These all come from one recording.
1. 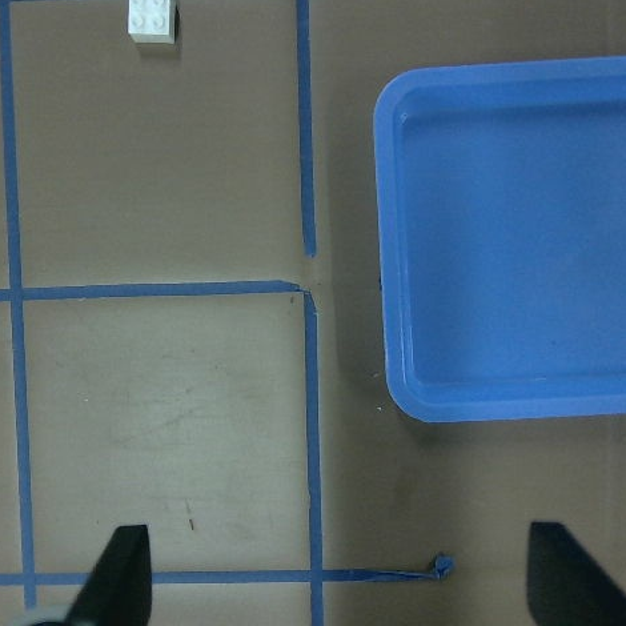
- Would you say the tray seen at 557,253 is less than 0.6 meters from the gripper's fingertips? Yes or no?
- yes
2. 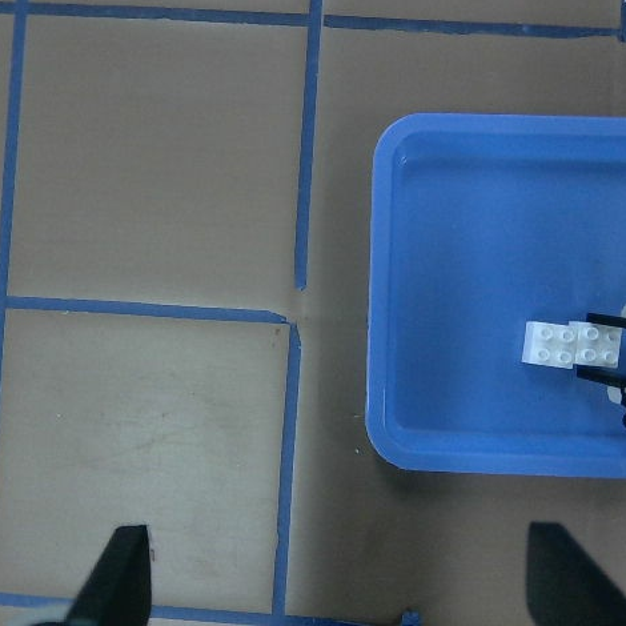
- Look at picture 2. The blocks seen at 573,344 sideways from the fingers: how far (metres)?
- 0.195 meters to the right
